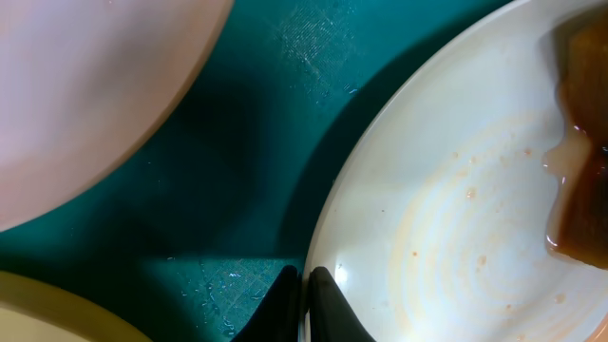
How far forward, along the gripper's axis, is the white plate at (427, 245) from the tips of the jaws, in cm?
2.0 centimetres
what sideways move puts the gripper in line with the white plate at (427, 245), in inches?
Right: 1.8 inches
